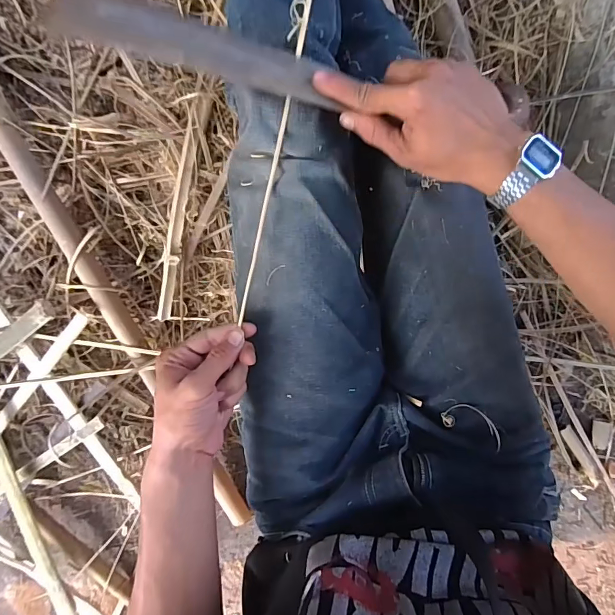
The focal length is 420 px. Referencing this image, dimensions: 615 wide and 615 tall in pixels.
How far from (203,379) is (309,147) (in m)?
0.228

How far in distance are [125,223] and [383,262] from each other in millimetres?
461

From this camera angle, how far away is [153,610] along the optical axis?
36.8 cm

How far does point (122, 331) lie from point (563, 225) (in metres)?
0.653

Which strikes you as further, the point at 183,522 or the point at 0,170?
the point at 0,170

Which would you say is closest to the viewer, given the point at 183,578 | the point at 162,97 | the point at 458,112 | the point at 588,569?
the point at 458,112

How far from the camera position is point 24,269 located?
0.752m

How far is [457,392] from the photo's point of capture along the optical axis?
420mm

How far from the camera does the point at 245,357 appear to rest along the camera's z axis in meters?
0.388

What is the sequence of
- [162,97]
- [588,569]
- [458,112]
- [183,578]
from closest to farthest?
[458,112] < [183,578] < [162,97] < [588,569]

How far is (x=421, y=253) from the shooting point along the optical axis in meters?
0.440

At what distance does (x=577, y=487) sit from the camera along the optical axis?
2.484 ft

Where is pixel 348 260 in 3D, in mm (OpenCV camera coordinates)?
(44, -46, 423)

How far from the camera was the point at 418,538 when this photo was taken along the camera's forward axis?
359mm

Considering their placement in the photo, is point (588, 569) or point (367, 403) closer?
point (367, 403)

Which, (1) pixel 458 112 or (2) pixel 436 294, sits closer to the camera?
(1) pixel 458 112

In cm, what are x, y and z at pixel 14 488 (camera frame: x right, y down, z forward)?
(-50.1, 31.8, 77.4)

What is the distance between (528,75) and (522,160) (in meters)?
0.404

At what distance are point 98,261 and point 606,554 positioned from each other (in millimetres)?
1131

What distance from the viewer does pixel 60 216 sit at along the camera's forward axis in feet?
2.266

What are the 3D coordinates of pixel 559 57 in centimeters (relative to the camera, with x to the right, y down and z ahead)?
(36.7, -36.0, 58.2)

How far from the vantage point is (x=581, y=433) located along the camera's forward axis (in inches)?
28.81

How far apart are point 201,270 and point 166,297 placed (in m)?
0.077
